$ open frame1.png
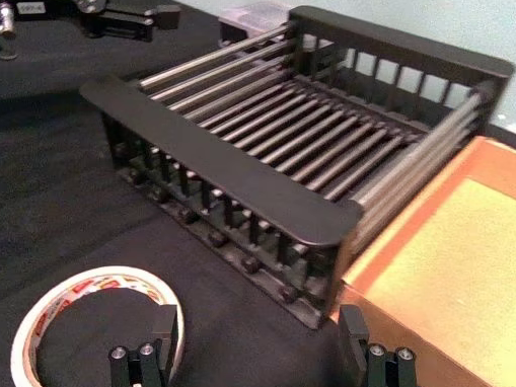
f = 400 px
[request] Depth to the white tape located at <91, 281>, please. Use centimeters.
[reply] 25 centimeters
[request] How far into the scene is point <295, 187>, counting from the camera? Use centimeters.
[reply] 20 centimeters
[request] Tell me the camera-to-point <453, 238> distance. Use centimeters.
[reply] 29 centimeters
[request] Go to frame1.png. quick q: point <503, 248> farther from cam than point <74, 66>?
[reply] no
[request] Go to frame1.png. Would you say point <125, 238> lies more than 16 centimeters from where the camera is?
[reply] yes
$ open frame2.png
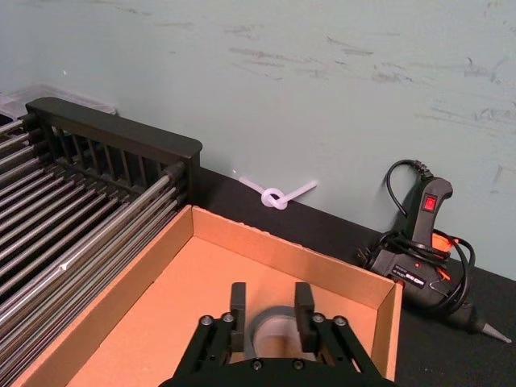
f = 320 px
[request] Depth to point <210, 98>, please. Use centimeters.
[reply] 36 centimeters
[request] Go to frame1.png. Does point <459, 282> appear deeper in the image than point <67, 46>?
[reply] no
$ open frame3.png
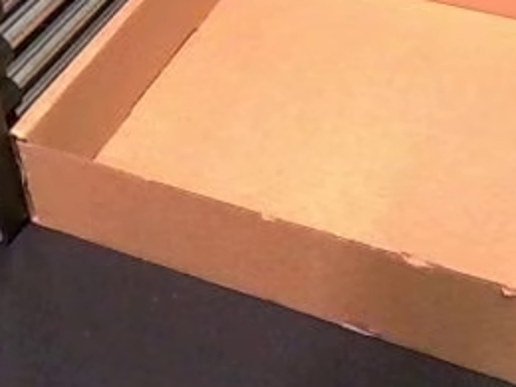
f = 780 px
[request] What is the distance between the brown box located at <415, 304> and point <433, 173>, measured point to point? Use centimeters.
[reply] 8 centimeters
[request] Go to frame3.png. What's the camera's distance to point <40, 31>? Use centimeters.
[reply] 27 centimeters
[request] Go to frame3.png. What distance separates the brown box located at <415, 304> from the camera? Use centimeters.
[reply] 22 centimeters
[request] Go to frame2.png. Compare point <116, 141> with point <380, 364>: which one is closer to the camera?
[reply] point <380, 364>
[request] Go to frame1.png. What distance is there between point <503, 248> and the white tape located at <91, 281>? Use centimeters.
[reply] 28 centimeters
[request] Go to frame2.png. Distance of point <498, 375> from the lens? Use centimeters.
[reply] 24 centimeters
